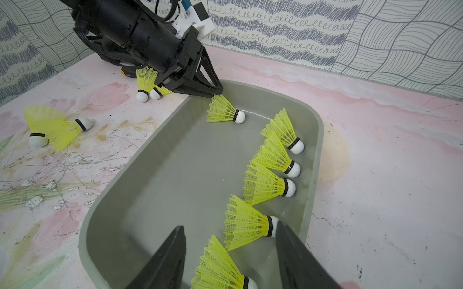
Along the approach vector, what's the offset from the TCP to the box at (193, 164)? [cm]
19.5 cm.
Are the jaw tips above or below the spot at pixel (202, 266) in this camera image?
Above.
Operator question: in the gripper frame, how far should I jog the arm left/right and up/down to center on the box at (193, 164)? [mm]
Left by 71 mm / down by 86 mm.
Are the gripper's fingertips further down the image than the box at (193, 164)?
Yes.
